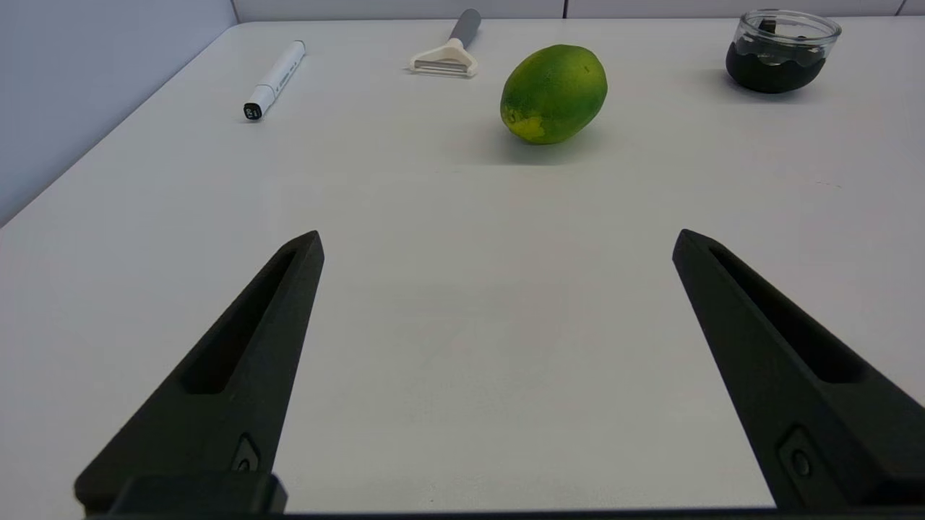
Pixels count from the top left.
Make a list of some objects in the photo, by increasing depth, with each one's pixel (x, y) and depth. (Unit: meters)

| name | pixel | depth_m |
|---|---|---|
| glass jar | [771, 50] | 0.381 |
| white marker | [267, 92] | 0.401 |
| white peeler | [452, 58] | 0.453 |

